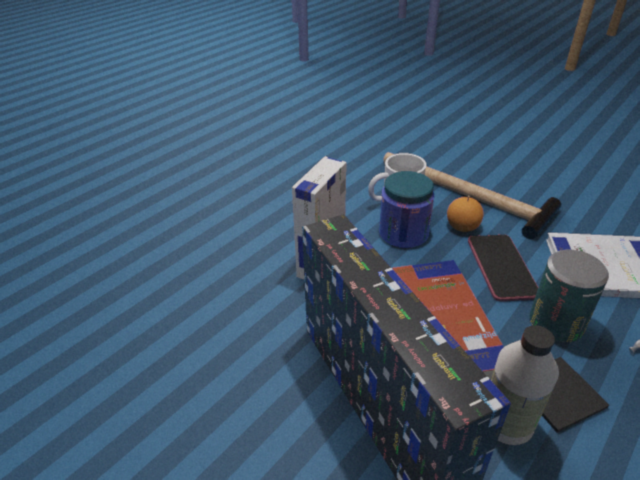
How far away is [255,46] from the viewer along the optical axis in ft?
5.477

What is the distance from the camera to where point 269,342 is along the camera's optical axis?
2.384 ft

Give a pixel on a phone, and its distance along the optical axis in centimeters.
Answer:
[503, 268], 82.7 centimeters

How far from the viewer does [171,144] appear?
1173 millimetres

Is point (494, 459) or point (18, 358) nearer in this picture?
point (494, 459)

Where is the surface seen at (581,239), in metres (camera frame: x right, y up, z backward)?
(0.433, 0.001, -0.870)

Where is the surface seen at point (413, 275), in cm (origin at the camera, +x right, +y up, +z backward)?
(14.1, -5.3, -79.2)

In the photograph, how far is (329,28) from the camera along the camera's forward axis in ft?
5.913

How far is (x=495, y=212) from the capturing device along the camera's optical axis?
3.141 ft

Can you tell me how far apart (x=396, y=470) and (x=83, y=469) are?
1.140ft

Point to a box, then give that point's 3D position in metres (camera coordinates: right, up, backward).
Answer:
(397,361), at (0.071, -0.111, -0.481)

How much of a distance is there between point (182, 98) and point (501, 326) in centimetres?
100.2

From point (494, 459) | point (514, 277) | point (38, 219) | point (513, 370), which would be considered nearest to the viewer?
point (513, 370)

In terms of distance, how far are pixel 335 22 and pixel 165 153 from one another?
99.8 centimetres

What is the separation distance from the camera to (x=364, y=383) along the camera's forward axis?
58.0 cm

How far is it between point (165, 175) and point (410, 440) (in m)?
0.766

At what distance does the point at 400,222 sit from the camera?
844 mm

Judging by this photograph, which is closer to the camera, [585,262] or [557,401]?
[557,401]

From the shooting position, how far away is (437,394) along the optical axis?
1.443ft
